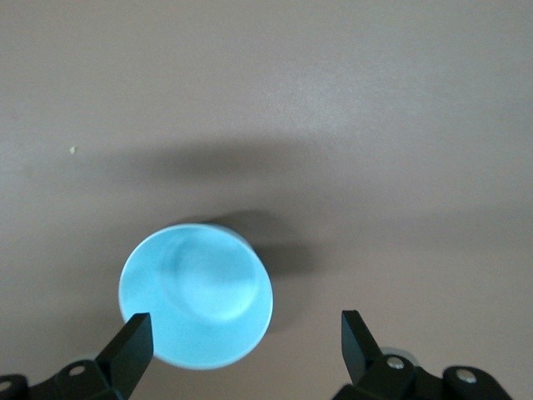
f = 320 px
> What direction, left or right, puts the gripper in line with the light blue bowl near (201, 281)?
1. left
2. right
1.
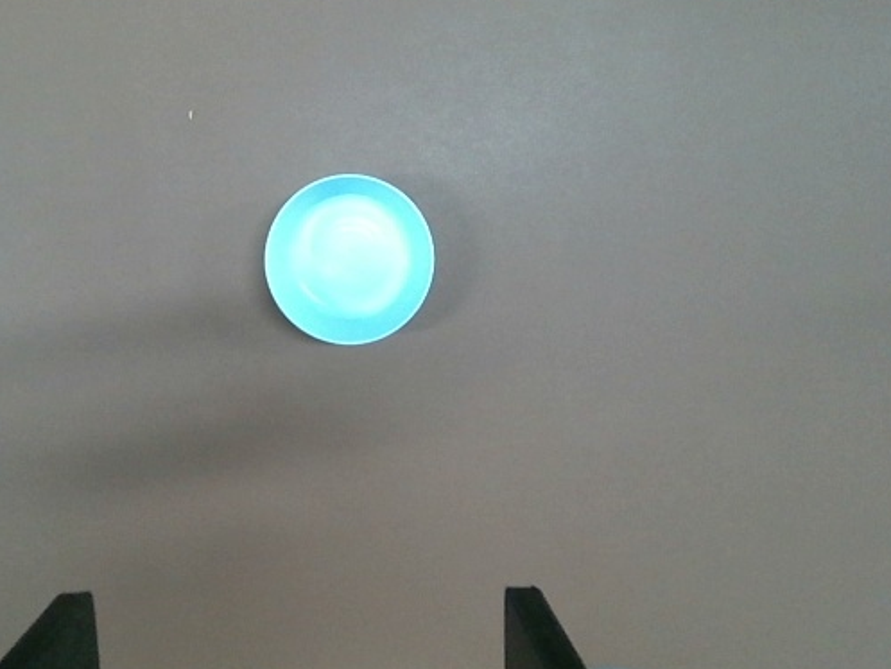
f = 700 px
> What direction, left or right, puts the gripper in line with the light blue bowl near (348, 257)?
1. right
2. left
1.
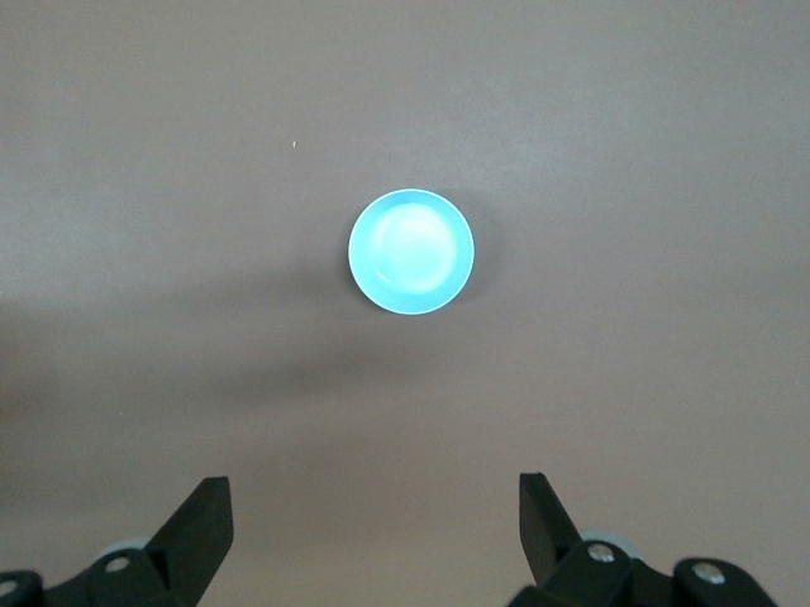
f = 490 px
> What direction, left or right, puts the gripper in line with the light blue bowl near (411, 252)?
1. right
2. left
1.
